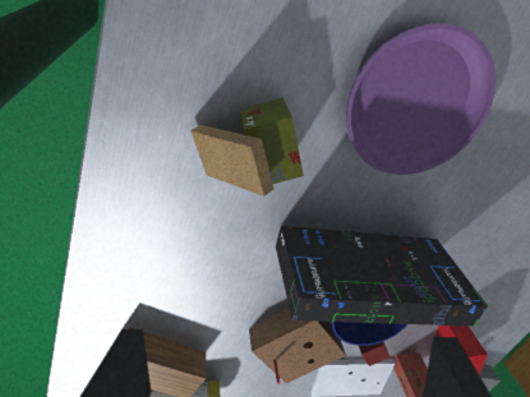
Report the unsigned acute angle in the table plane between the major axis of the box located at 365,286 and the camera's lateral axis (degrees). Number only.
11

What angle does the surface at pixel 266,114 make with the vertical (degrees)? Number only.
0

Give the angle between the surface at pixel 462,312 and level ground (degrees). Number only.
2

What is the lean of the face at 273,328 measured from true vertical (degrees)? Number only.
0

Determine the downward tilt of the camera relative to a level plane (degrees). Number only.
58

